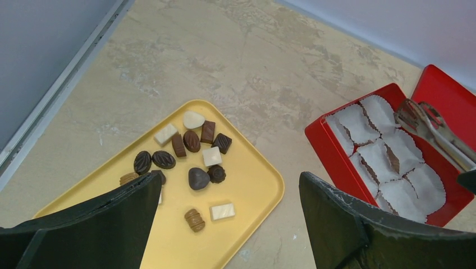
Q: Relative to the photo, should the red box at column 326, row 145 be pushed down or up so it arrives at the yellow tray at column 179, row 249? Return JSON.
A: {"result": "down"}
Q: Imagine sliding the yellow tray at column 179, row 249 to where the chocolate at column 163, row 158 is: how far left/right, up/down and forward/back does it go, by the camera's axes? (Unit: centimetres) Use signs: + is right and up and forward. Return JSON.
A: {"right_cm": -2.9, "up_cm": 12.5, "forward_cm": 2.2}
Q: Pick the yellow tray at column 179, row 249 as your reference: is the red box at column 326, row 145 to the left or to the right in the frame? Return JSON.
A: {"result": "right"}
